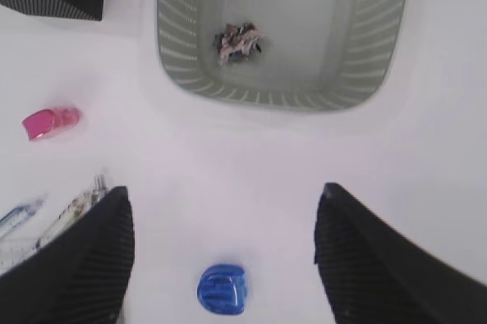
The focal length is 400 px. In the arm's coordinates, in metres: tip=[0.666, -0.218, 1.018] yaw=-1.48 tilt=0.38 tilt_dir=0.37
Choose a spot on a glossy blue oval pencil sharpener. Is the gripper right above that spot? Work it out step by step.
Glossy blue oval pencil sharpener: pixel (222, 287)
Where the gripper would land: (245, 124)
Offset right in the picture ≈ -0.018 m
Offset up in the picture ≈ -0.131 m
Picture right, in the arm's axes = (cos(yaw), sin(yaw)) = (cos(-1.48), sin(-1.48)) = (0.091, -0.996)
Picture up, in the arm's axes = (-sin(yaw), cos(yaw)) = (0.996, 0.091)
Move = offset right × picture right + offset up × picture up = -0.018 × (0.091, -0.996) + (-0.131) × (0.996, 0.091) = (-0.132, 0.006) m
New position = tip + move = (0.666, -0.218) + (-0.132, 0.006) = (0.534, -0.212) m
Distance to move = √((-0.132)² + 0.006²) = 0.132 m
Lined up (within 0.02 m)? 0.132 ≥ 0.02, so no
